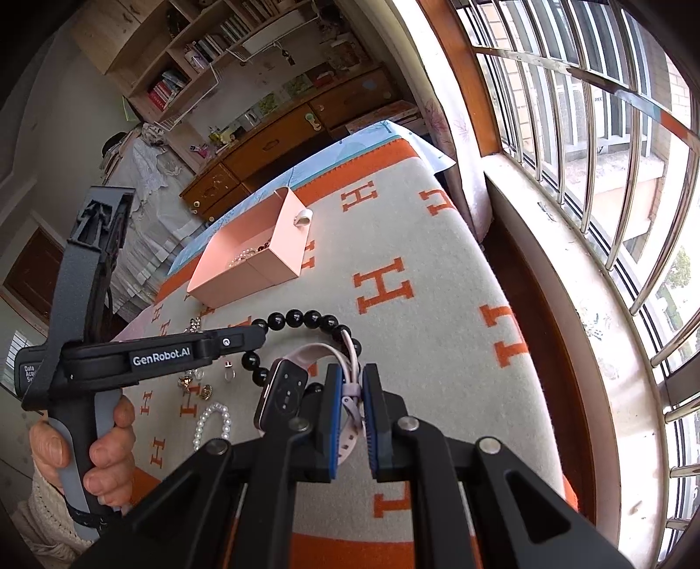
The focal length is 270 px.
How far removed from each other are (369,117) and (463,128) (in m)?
0.371

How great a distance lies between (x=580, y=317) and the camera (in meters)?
0.392

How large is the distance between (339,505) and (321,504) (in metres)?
0.013

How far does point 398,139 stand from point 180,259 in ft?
1.981

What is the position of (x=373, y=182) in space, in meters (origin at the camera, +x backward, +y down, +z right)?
(-0.310, -0.149, 0.029)

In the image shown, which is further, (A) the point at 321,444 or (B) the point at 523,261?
(B) the point at 523,261

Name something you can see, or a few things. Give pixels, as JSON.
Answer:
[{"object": "watch", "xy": [285, 392]}, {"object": "pearl bracelet", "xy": [215, 427]}]

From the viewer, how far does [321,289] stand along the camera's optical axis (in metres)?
0.251

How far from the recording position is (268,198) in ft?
1.112

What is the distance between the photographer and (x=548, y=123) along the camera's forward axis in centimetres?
51.4

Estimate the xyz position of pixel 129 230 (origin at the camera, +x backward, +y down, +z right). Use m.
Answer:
(-1.219, -0.453, -1.402)

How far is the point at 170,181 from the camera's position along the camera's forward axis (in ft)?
3.851

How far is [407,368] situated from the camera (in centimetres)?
16.8

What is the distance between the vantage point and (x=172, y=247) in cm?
129.3

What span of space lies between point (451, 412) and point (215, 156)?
161.9cm

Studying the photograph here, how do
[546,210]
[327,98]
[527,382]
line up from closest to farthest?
[527,382], [546,210], [327,98]

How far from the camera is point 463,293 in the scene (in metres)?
0.175

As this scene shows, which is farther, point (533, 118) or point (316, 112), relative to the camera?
point (316, 112)
